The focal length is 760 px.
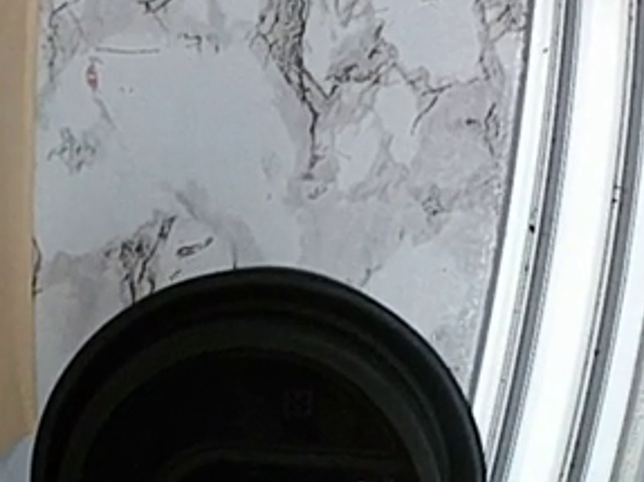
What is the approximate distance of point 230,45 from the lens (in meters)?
0.253

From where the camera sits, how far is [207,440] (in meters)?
0.126

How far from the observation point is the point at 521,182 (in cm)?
25.5

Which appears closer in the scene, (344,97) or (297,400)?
(297,400)

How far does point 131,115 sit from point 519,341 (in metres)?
0.153

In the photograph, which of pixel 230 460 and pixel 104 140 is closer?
pixel 230 460

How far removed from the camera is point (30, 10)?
0.246m

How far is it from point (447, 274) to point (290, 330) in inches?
5.14

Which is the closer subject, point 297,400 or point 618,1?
point 297,400

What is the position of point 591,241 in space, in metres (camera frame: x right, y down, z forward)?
(0.095, -0.001, 0.256)

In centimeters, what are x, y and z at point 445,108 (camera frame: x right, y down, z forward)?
(4.2, -4.5, 25.5)

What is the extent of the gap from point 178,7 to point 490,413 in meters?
0.176

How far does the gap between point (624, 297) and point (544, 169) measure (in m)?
0.053

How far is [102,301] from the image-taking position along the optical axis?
0.806 ft

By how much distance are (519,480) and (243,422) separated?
0.157 meters

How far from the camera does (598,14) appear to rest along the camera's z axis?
0.859ft

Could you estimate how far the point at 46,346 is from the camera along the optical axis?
0.802ft

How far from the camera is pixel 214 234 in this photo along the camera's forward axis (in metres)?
0.249

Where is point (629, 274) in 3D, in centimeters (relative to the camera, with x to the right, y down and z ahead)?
(11.0, 1.0, 25.6)

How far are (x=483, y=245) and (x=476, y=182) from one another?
0.021 m

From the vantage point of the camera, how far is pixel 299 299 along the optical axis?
13.5 centimetres
